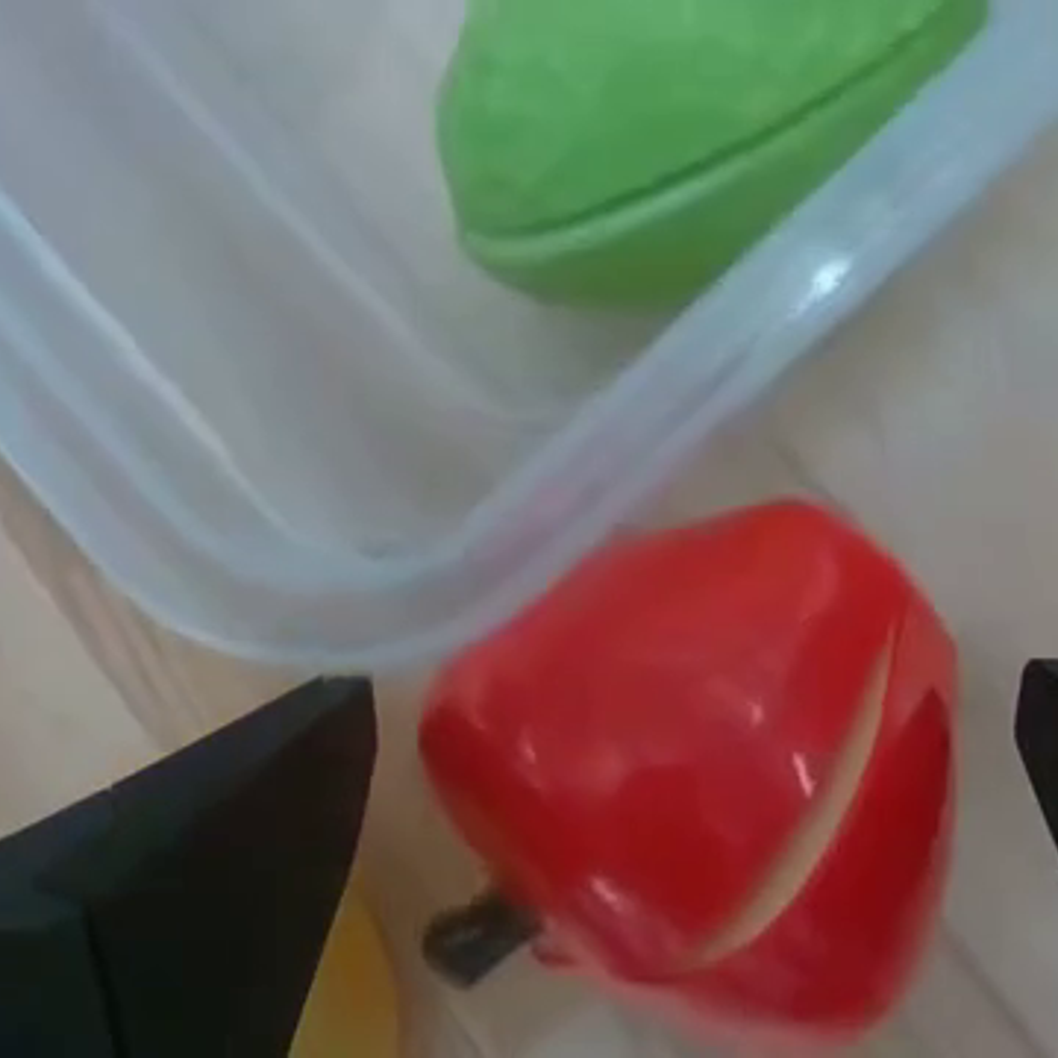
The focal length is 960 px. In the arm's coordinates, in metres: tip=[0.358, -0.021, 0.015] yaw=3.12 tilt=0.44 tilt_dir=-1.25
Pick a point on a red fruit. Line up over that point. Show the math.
Red fruit: at (695, 765)
Spot straight below the gripper: (702, 698)
Gap right in the image: about 0.000 m
Gap up in the image: about -0.004 m
Image right, in the arm's axes = (cos(yaw), sin(yaw)) = (cos(3.12), sin(3.12)) = (-1.000, 0.022)
Image up, in the arm's axes = (-sin(yaw), cos(yaw)) = (-0.022, -1.000)
Move = gap right * image right + gap up * image up = 0.000 * (-1.000, 0.022) + (-0.004) * (-0.022, -1.000) = (0.000, 0.004) m
Goal = tip + move = (0.358, -0.021) + (0.000, 0.004) = (0.358, -0.017) m
Length of the move = sqrt(0.000^2 + 0.004^2) = 0.004 m
Lined up already (within 0.02 m)? 0.004 < 0.02, so yes
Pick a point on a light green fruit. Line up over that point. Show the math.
Light green fruit: at (680, 119)
Spot straight below the gripper: (702, 698)
Gap right in the image: about -0.001 m
Gap up in the image: about 0.059 m
Image right, in the arm's axes = (cos(yaw), sin(yaw)) = (cos(3.12), sin(3.12)) = (-1.000, 0.022)
Image up, in the arm's axes = (-sin(yaw), cos(yaw)) = (-0.022, -1.000)
Move = gap right * image right + gap up * image up = -0.001 * (-1.000, 0.022) + 0.059 * (-0.022, -1.000) = (0.000, -0.059) m
Goal = tip + move = (0.358, -0.021) + (0.000, -0.059) = (0.358, -0.080) m
Length of the move = sqrt(0.000^2 + (-0.059)^2) = 0.059 m
Lined up already (within 0.02 m)? 0.059 >= 0.02, so no
